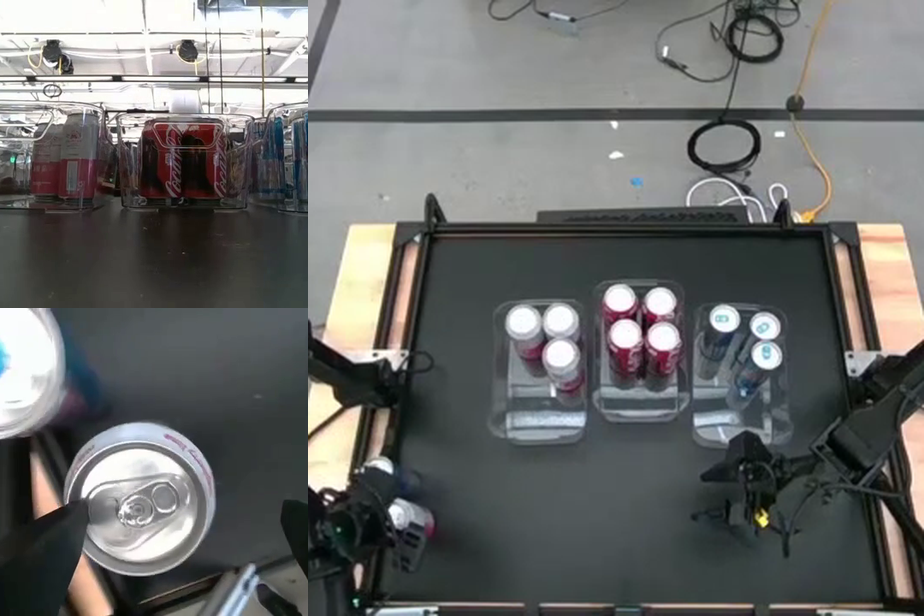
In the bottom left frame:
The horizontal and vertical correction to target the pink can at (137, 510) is 18 mm left and 4 mm up.
